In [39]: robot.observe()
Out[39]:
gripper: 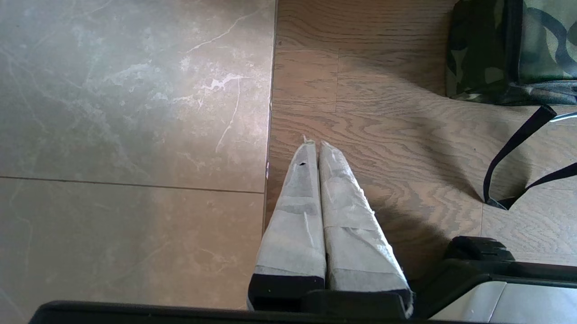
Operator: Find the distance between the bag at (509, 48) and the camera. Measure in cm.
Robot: 42.4 cm
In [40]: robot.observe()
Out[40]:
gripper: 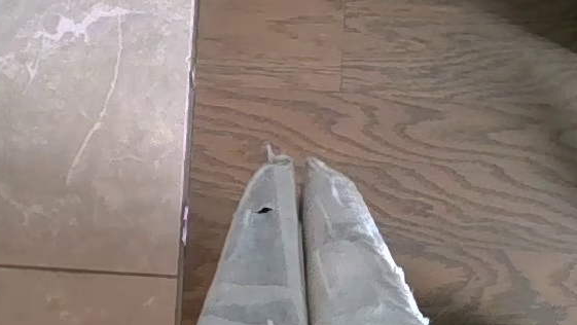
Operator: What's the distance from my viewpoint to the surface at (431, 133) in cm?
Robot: 60.9 cm
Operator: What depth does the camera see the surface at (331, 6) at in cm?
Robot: 61.1 cm
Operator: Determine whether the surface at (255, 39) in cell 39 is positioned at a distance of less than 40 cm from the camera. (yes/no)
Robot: no
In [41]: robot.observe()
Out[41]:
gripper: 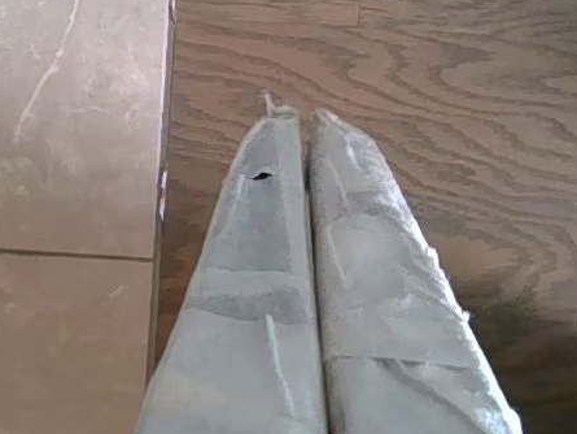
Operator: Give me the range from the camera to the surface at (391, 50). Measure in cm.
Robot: 59.6 cm
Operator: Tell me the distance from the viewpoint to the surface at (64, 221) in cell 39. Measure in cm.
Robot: 59.9 cm
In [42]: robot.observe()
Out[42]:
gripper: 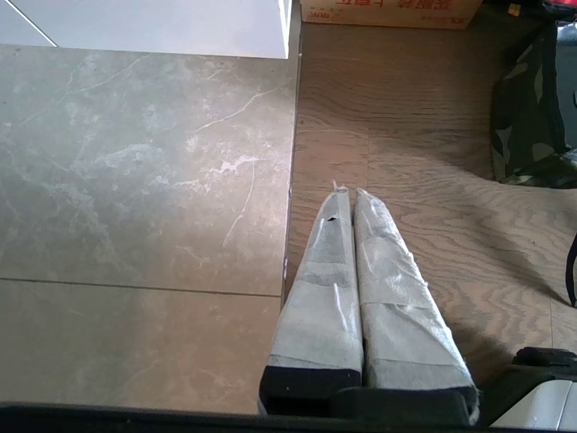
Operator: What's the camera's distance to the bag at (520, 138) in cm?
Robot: 57.5 cm
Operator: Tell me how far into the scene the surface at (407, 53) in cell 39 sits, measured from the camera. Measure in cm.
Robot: 59.3 cm
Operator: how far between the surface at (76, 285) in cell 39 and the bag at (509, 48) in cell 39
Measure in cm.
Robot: 89.6 cm
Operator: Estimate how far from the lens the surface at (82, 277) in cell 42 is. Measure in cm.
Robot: 66.9 cm
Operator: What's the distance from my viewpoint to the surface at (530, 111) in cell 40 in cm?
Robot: 61.7 cm
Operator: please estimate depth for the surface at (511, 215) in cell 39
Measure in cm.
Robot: 59.6 cm
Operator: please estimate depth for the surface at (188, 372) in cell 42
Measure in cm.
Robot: 62.5 cm
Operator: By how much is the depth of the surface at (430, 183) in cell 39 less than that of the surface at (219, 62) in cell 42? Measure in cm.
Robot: 13.5 cm
